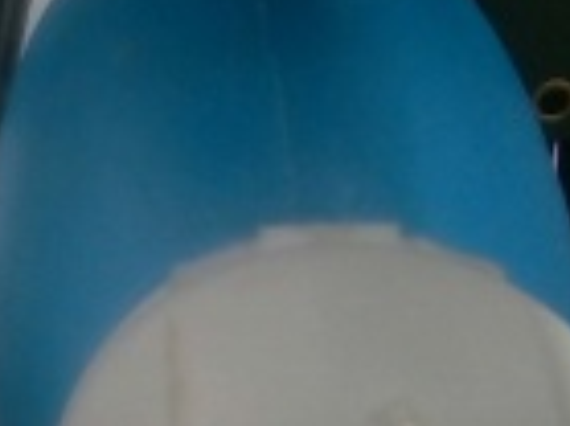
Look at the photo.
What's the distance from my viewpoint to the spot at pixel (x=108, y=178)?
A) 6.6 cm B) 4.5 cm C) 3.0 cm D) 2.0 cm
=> A)
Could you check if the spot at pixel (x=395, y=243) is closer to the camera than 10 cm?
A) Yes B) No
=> A)
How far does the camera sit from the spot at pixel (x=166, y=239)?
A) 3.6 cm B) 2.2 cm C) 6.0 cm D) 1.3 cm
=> C)
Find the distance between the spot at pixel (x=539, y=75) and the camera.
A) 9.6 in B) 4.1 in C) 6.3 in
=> B)
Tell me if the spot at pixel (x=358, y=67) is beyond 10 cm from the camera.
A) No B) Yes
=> A)
